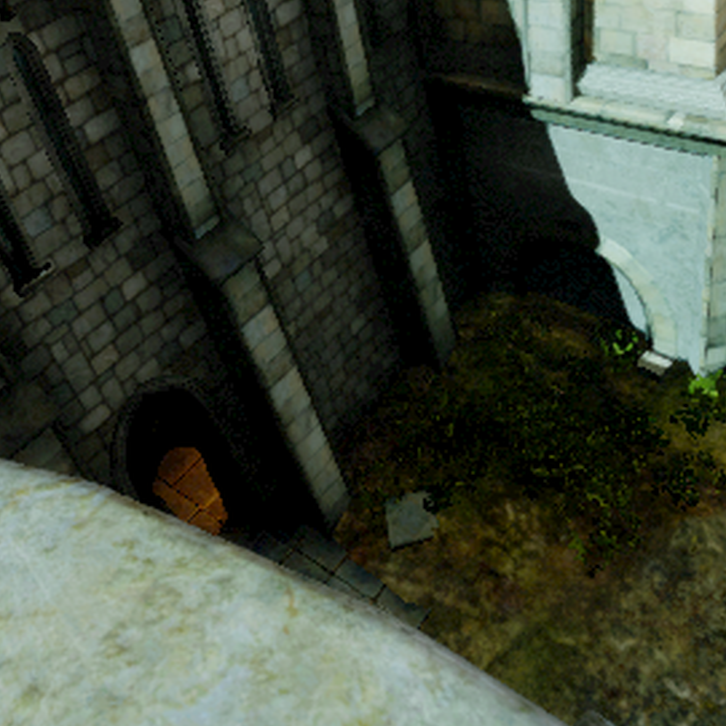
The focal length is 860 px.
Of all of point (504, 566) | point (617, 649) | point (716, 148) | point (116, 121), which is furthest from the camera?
point (504, 566)

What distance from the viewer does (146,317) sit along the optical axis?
11083 mm

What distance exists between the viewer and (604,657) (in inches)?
480

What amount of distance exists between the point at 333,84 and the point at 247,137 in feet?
5.24

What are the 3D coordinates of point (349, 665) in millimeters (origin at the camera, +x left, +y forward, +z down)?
(21, 1446, 453)

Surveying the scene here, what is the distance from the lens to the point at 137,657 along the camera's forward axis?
5.01ft

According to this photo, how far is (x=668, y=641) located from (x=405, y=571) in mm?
3665

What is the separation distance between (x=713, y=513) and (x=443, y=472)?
3.98 metres

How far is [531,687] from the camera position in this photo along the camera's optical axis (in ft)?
40.0

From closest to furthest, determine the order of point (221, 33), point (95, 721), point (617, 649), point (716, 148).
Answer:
point (95, 721) → point (221, 33) → point (716, 148) → point (617, 649)

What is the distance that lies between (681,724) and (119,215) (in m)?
9.23

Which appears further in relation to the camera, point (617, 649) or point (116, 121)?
point (617, 649)

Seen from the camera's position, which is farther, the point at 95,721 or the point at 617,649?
the point at 617,649

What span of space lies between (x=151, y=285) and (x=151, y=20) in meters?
3.44

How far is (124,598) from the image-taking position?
1608 millimetres

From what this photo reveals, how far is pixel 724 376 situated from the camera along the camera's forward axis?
561 inches

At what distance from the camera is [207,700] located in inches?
57.2

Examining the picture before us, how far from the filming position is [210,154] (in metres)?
10.9

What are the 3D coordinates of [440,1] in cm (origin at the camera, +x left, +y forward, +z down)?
(-125, 1297, -584)

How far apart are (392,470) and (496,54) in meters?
6.84

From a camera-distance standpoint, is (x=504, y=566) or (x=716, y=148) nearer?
(x=716, y=148)

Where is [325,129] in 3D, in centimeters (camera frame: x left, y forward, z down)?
(57, 1241, -353)

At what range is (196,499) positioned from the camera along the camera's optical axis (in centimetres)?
1509
